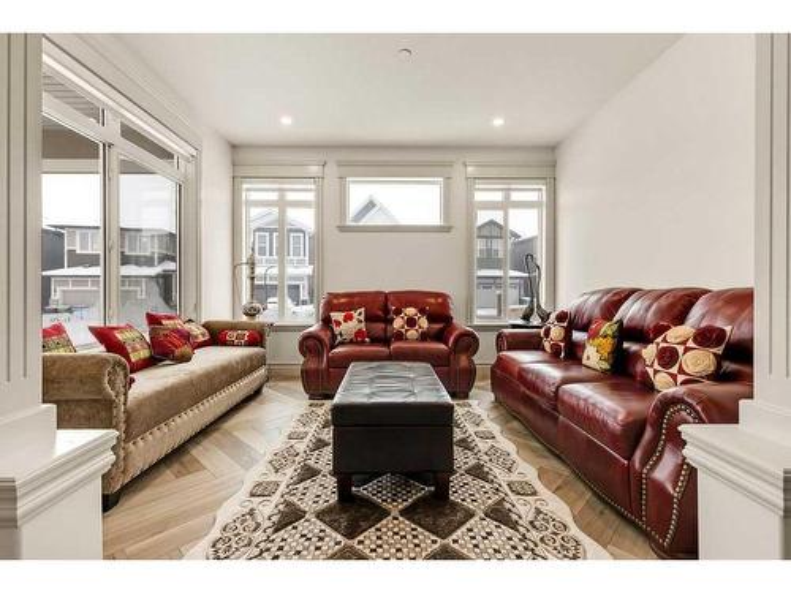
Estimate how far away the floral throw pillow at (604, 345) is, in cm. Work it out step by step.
Edge pixels: (606, 320), (596, 371)
True size ≈ 33.4 cm
Size in the image = √((606 - 596)² + (371 - 320)²) = 52 px
Focal length ≈ 400 px
Depth = focal length × true size / size in the image = 400 × 33.4 / 52 = 256.9 cm
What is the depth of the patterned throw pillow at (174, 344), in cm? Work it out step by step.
Edge pixels: (149, 344), (192, 345)
True size ≈ 31.1 cm
Size in the image = √((192 - 149)² + (345 - 344)²) = 43 px
Depth = focal length × true size / size in the image = 400 × 31.1 / 43 = 289.3 cm
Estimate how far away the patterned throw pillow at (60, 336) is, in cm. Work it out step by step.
Edge pixels: (42, 350), (77, 350)
True size ≈ 18.6 cm
Size in the image = 77 - 42 = 35 px
Depth = focal length × true size / size in the image = 400 × 18.6 / 35 = 212.6 cm
